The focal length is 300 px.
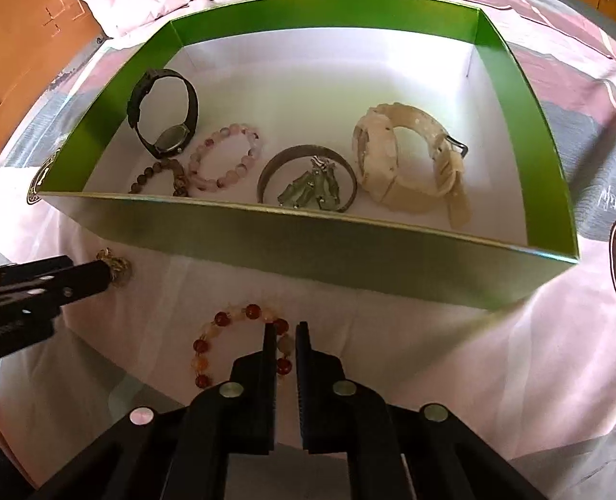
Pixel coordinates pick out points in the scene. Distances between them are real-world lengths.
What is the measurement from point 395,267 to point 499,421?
4.09 inches

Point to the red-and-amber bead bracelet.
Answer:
(238, 342)

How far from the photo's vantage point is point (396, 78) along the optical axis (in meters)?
0.21

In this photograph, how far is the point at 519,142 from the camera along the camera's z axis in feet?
0.38

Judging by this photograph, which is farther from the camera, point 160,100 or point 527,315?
point 160,100

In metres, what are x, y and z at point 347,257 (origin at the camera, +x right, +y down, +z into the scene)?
(0.015, 0.003, 0.111)

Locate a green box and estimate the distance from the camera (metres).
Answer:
[293,242], 0.109 metres

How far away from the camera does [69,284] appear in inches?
4.49

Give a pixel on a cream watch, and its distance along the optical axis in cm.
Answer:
[408, 164], 17.2 cm

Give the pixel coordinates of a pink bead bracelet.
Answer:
[222,156]

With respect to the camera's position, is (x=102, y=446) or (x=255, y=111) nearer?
(x=102, y=446)

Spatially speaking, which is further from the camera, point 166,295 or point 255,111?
point 255,111

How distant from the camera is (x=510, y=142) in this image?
12.8cm

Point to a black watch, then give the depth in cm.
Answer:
(163, 112), 22.8 cm

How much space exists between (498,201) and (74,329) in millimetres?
297

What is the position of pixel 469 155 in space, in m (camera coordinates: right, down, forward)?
(0.108, -0.063, 0.168)

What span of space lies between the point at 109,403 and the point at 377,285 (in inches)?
7.02

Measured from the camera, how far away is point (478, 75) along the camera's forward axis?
0.17m

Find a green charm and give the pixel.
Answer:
[302, 181]

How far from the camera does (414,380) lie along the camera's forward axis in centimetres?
12.6

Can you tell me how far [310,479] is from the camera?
11.3 centimetres

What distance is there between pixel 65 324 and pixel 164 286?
10.4 cm

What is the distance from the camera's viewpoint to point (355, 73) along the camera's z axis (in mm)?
215
